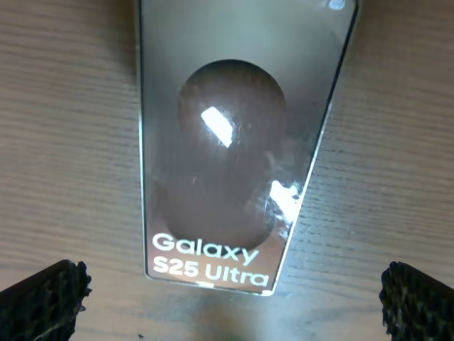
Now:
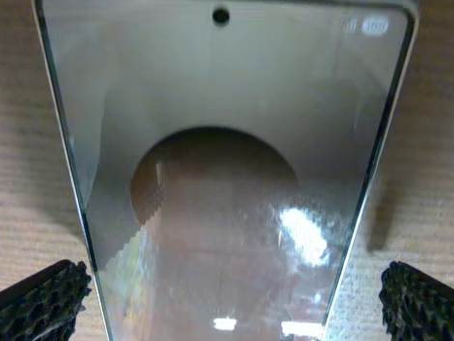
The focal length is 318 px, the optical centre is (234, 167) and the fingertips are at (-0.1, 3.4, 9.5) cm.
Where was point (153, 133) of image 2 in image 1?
[194, 64]
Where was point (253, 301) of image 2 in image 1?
[249, 191]
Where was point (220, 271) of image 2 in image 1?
[229, 166]
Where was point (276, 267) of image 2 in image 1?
[266, 164]
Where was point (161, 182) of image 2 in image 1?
[197, 100]
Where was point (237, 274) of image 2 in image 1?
[239, 169]
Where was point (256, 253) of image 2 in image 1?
[254, 154]
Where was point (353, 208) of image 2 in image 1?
[318, 125]
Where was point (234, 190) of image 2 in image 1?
[244, 107]
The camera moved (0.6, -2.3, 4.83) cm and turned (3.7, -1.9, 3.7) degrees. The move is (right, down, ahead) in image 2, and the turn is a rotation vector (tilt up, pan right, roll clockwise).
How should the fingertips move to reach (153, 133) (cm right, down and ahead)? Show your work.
Match in image 1: (194, 64)
Lens distortion: small
Corrected for the turn = (194, 64) rotated by (-3.7, 1.9, -3.7) degrees = (200, 89)
Shift in x = 200 − 153 = 47 px
Pixels from centre = 200 − 234 = -34 px
Depth = (focal length × move right − pixels from centre × move ahead) ÷ shift = (318 × 0.6 − (-34) × 4.83) ÷ 47 = (190.8 − (-164.22)) ÷ 47 = 355.02 ÷ 47 = 7.6 cm
Right of the camera = (x − centre x) × depth ÷ focal length = (153 − 234) × 7.6 ÷ 318 = -1.9 cm
Down from the camera = (y − centre y) × depth ÷ focal length = (133 − 167) × 7.6 ÷ 318 = -0.8 cm
Offset = (right, down, depth) − fingertips = (-1.9, -0.8, 7.6) − (-0.1, 3.4, 9.5) = (-1.8, -4.2, -1.9) cm
Would the fingertips close on that exact spot? no
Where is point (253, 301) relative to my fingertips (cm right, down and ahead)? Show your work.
Match in image 1: (249, 191)
Lens distortion: small
Corrected for the turn = (249, 191) rotated by (-3.7, 1.9, -3.7) degrees = (262, 210)
Shift in y = 210 − 301 = -91 px
Pixels from centre = 210 − 167 = 43 px
Depth = (focal length × move down − pixels from centre × move ahead) ÷ shift = (318 × (-2.3) − 43 × 4.83) ÷ (-91) = (-731.4 − 207.69) ÷ (-91) = -939.09 ÷ (-91) = 10.3 cm
Right of the camera = (x − centre x) × depth ÷ focal length = (253 − 234) × 10.3 ÷ 318 = 0.6 cm
Down from the camera = (y − centre y) × depth ÷ focal length = (301 − 167) × 10.3 ÷ 318 = 4.3 cm
Offset = (right, down, depth) − fingertips = (0.6, 4.3, 10.3) − (-0.1, 3.4, 9.5) = (0.7, 0.9, 0.8) cm
Would the fingertips close on that exact spot? maybe
